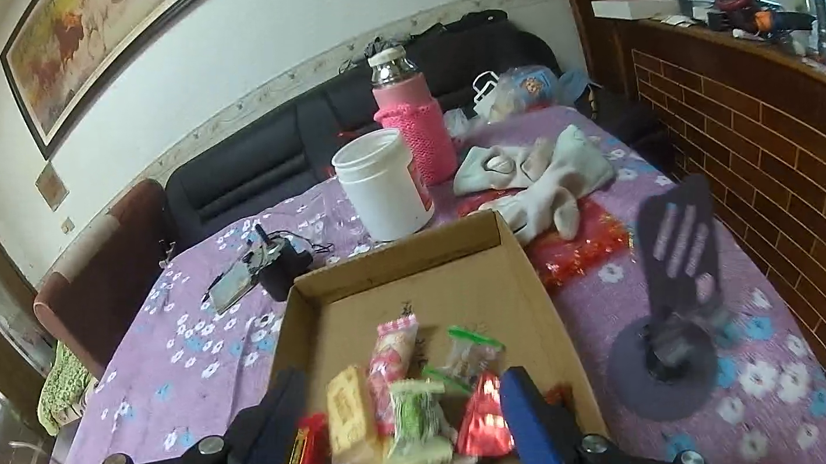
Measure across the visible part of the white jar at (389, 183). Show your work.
Actual size ≈ 7.8 cm
Edge pixels: (351, 202), (416, 170)
Size in the image = √((416 − 351)² + (202 − 170)²) = 72 px
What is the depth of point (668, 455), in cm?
14.4
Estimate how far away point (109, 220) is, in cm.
124.9
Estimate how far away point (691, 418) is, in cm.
15.1
